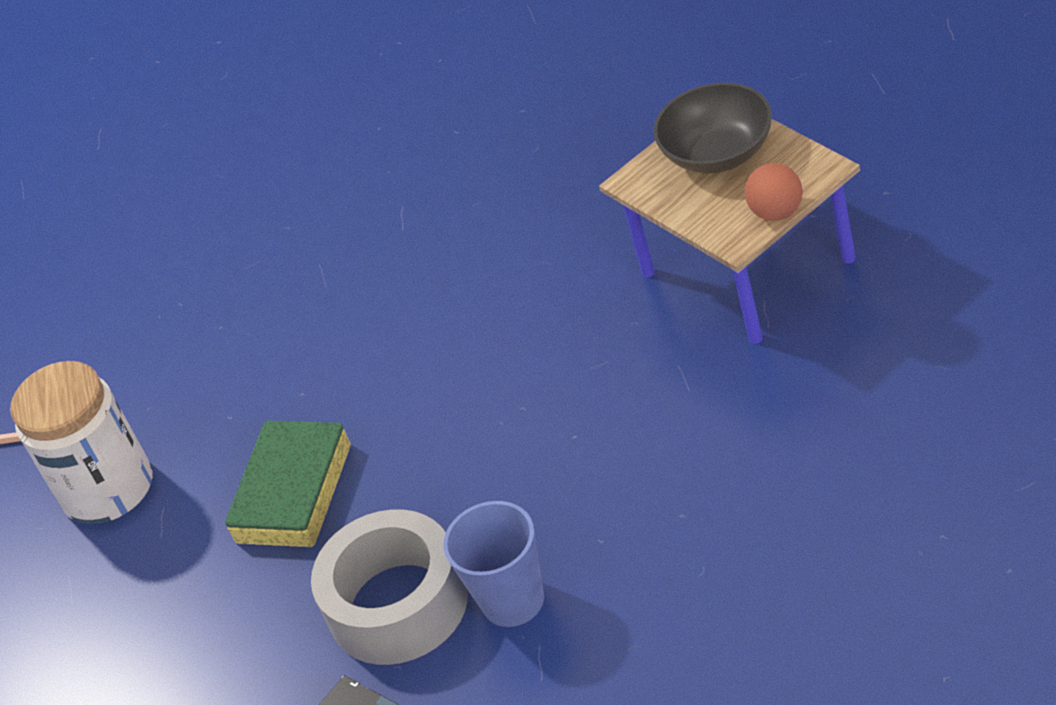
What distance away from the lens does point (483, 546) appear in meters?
1.681

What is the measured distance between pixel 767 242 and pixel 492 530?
1.027 feet

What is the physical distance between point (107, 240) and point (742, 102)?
0.634m

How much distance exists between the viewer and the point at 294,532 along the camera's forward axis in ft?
5.788

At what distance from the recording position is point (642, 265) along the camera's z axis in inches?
74.24

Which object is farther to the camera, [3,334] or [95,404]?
[3,334]

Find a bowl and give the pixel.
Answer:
(713, 127)

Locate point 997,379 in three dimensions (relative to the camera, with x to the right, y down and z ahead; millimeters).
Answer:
(364, 21, 1731)

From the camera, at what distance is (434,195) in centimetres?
203.0

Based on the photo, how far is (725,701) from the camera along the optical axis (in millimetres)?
1588

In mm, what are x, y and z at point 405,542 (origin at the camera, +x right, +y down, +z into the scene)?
(-94, 146, 1718)

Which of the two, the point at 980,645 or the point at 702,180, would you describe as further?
the point at 702,180

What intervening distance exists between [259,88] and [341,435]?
50.9 centimetres

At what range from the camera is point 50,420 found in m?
1.766

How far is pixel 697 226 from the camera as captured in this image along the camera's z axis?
1.770m

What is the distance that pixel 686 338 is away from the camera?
6.026 ft

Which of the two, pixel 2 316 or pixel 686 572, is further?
pixel 2 316

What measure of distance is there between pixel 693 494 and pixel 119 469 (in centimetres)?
46.8

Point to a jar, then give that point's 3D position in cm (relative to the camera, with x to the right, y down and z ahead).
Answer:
[81,442], at (-35.4, 7.2, 177.4)
